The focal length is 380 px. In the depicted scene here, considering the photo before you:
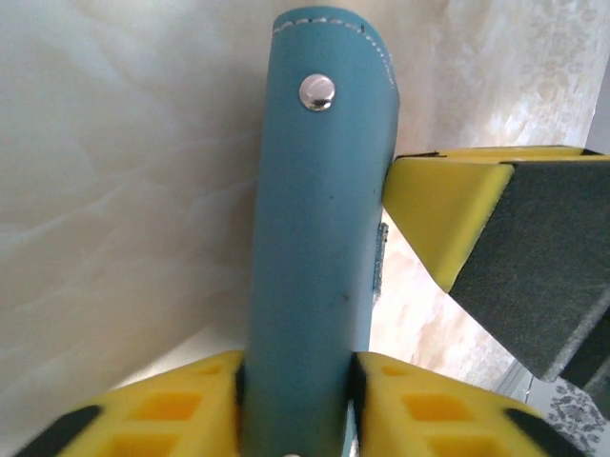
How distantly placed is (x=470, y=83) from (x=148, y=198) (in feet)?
0.549

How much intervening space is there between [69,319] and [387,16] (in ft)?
0.426

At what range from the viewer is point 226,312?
0.110 meters

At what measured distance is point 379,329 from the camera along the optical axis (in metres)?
0.182

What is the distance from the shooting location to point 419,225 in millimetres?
105

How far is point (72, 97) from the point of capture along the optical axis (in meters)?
0.069

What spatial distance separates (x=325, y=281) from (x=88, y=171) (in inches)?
2.05

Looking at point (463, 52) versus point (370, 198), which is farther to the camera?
point (463, 52)

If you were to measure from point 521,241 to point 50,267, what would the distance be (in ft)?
0.342

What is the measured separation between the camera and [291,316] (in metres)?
0.071

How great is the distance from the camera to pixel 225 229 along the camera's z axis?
10.2 cm

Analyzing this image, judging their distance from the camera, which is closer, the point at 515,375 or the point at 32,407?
the point at 32,407

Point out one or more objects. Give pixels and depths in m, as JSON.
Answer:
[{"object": "holder", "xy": [315, 248], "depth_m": 0.070}]

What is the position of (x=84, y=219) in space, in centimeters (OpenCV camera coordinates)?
(-4.4, -0.3, 7.6)

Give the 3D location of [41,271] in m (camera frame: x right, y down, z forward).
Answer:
(-0.051, 0.008, 0.073)

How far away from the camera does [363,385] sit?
0.077 meters

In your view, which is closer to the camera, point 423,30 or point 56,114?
point 56,114

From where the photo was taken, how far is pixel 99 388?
88mm
